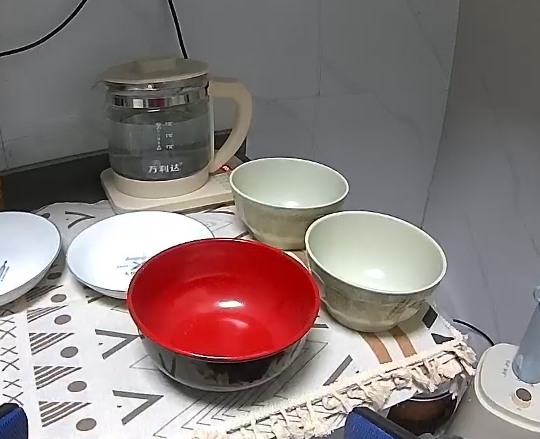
Tell me the distance from the camera to pixel x=175, y=373. No need to be exact. Answer: ~373 mm
in the picture how much farther away pixel x=232, y=61 is than pixel x=233, y=253
No need to be exact. Answer: ~327 mm
camera distance: pixel x=337, y=37 less than pixel x=210, y=199? (yes/no) Answer: No
For this image, determine the depth of pixel x=335, y=69. No need to be exact. Answer: ~921 mm
